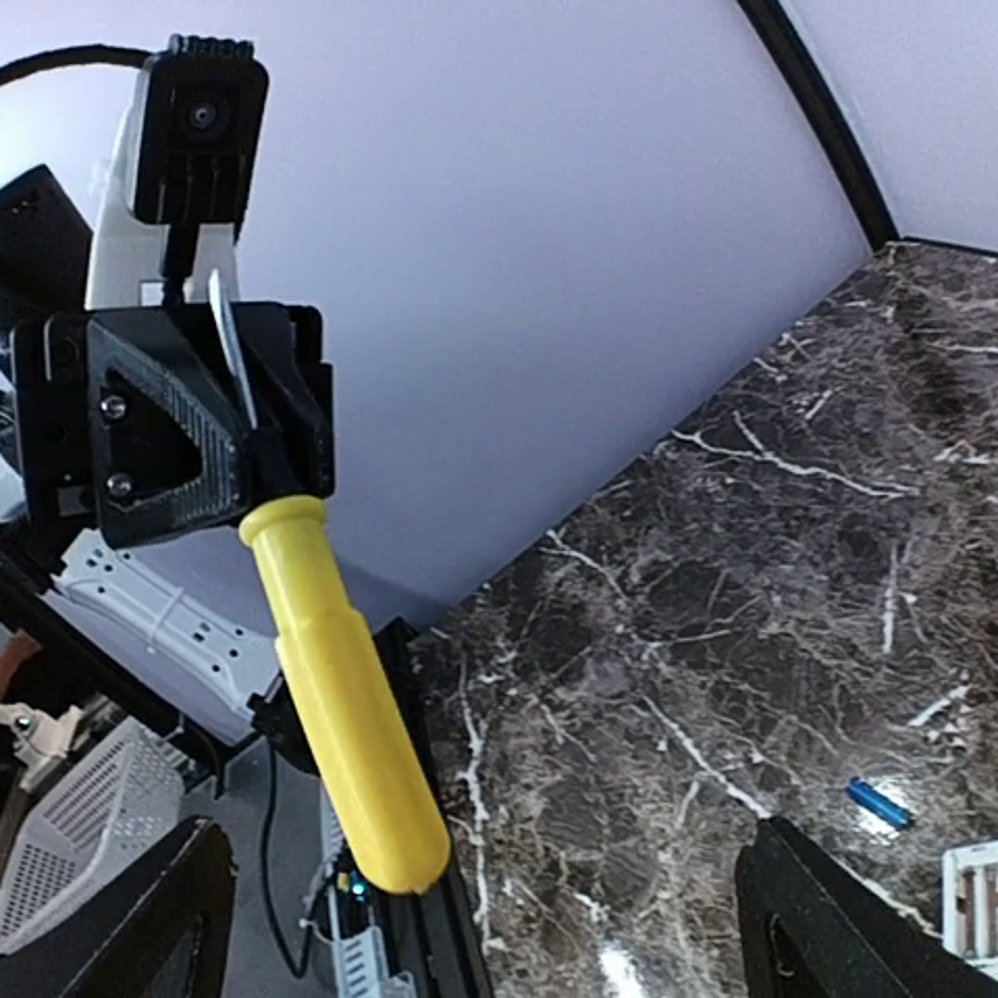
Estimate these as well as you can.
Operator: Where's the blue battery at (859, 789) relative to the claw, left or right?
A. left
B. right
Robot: B
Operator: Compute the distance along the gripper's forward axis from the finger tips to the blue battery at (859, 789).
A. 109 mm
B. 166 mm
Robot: B
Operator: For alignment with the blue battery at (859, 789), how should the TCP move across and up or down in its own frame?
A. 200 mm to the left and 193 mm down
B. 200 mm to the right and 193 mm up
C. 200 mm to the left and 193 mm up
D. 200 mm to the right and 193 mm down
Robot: D
